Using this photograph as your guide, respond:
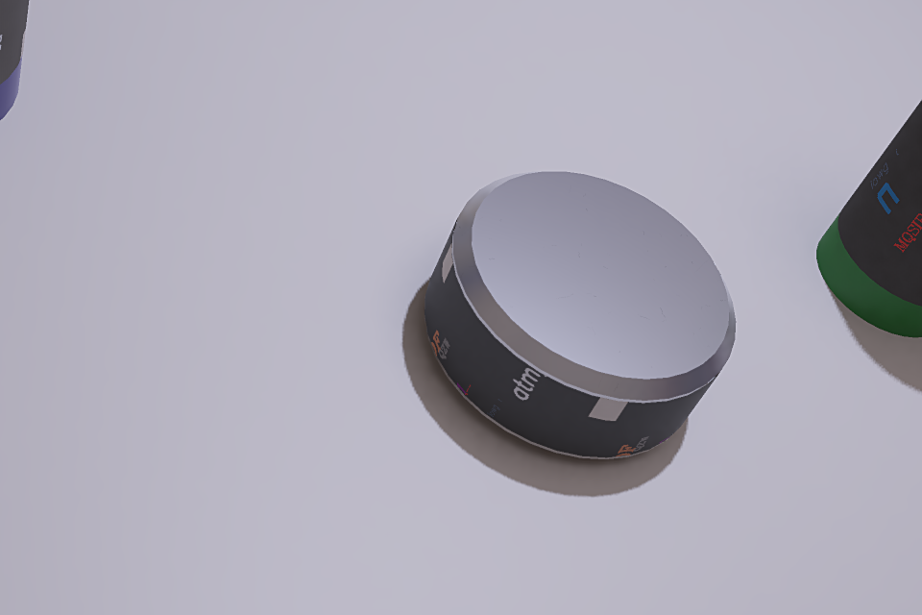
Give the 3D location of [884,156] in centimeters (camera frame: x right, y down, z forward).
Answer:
(13.8, -4.9, 44.5)

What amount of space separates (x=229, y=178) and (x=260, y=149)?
0.02m

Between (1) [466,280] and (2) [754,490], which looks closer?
(1) [466,280]

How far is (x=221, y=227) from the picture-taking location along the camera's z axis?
0.39 m

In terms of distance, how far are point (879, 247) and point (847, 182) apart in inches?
2.86

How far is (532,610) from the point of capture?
340 millimetres

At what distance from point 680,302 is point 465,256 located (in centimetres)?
6.3

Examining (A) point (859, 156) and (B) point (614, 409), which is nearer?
(B) point (614, 409)

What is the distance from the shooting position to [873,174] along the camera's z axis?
1.470 feet

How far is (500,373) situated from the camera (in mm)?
360

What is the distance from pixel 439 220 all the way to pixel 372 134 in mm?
40

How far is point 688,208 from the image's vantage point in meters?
0.47

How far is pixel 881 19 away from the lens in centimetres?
60.2

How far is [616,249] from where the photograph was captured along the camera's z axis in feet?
1.27

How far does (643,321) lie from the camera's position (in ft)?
1.21

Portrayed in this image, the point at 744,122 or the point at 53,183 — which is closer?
the point at 53,183

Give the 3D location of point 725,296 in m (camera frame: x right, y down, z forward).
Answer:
(0.075, -0.003, 0.388)
